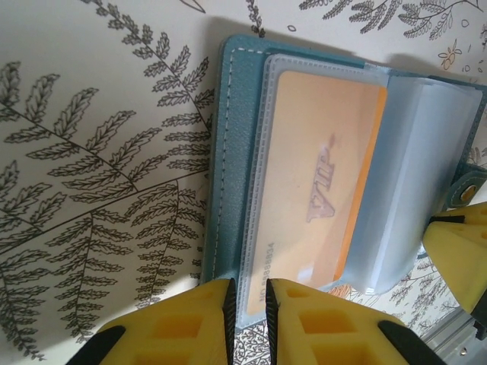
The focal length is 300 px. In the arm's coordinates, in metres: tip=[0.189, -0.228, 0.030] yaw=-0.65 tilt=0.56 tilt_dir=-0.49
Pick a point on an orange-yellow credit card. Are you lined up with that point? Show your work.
Orange-yellow credit card: at (319, 168)
Spot straight below the gripper: (235, 274)
Offset right in the image: about 0.036 m
Offset up in the image: about 0.032 m
Image right, in the arm's axes = (cos(yaw), sin(yaw)) = (cos(-0.65), sin(-0.65)) = (0.796, -0.605)
Image up, in the arm's axes = (-sin(yaw), cos(yaw)) = (0.605, 0.796)
Move = offset right * image right + offset up * image up = 0.036 * (0.796, -0.605) + 0.032 * (0.605, 0.796) = (0.048, 0.004) m
Goal = tip + move = (0.189, -0.228) + (0.048, 0.004) = (0.237, -0.224) m
Distance to move = sqrt(0.048^2 + 0.004^2) = 0.048 m
Lined up (within 0.02 m)? 0.048 >= 0.02, so no
